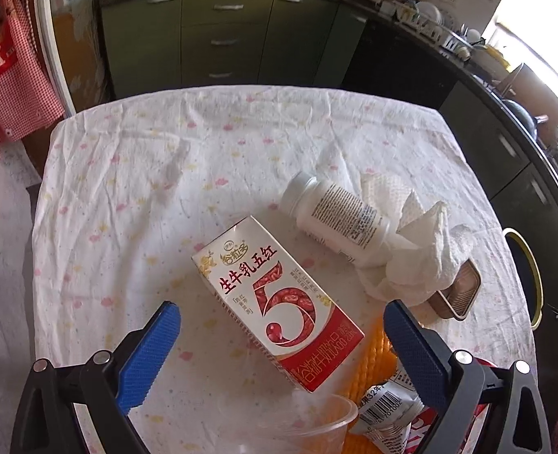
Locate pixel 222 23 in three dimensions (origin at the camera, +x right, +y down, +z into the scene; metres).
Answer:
(-0.290, -1.060, 0.963)

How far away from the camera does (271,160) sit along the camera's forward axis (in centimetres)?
25.4

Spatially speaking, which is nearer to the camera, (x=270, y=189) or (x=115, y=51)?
(x=270, y=189)

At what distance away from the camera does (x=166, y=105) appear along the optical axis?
9.55 inches

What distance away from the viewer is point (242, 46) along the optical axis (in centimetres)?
112.7

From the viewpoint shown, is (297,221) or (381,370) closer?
(381,370)

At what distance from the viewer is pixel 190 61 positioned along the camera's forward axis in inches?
43.10

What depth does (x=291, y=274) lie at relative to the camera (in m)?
0.158

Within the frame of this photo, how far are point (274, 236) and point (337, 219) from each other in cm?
5.6

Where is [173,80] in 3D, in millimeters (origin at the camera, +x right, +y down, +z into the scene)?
(-594, -834, 1153)

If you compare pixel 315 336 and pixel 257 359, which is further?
pixel 257 359

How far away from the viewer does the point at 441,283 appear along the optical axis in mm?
163

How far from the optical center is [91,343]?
0.442ft

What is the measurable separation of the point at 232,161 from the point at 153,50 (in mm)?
1257

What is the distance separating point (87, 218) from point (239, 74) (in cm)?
142.7

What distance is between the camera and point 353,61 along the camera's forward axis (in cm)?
111.9

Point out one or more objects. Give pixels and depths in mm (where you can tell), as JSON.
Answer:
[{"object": "white bottle", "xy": [338, 218], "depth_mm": 182}, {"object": "crumpled paper towel", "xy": [416, 252], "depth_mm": 173}, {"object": "barcode wrapper", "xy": [387, 410], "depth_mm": 113}, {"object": "brown tray", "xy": [459, 293], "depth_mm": 197}, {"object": "clear plastic cup", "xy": [306, 440]}]

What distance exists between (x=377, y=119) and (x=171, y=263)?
12.95 inches
